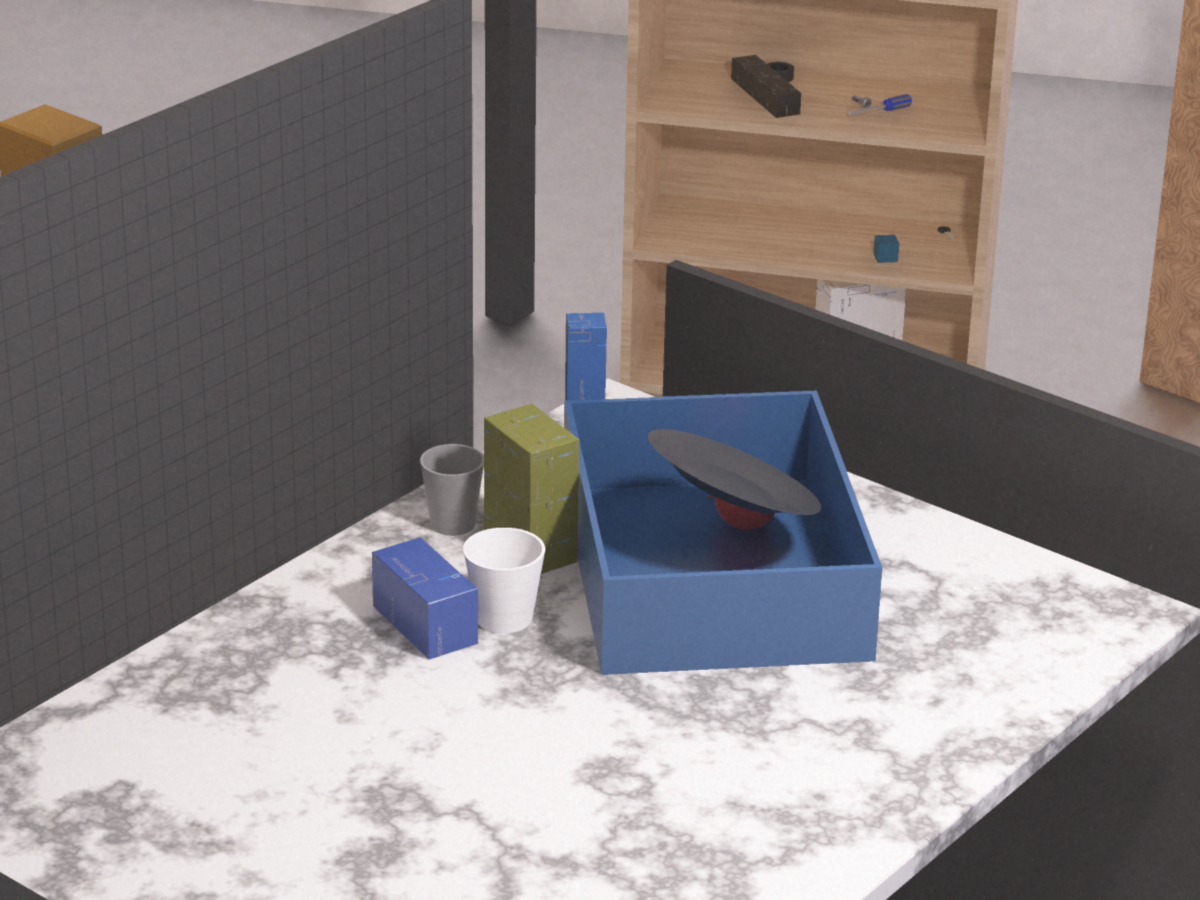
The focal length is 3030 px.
how far away is the cup near 504,576 from the camera in this shot
In centimeters, please. Roughly 328 cm.
Judging from the image, how far is the plate near 733,474 from pixel 975,530, in centimeters? Roughly 30 cm.
Find the distance between the plate near 733,474 and the camera. In centimeters, please. Roughly 346 cm.
How far would I have to move to get from the box near 425,598 to pixel 599,367 in a straight line, in centimeters? Roughly 44 cm.
how far away is pixel 599,367 from the camera in this shot
In centimeters, please. Roughly 355 cm.
Distance to pixel 762,95 exceeds distance to pixel 443,605 by how much, in centimeters? Roughly 187 cm.
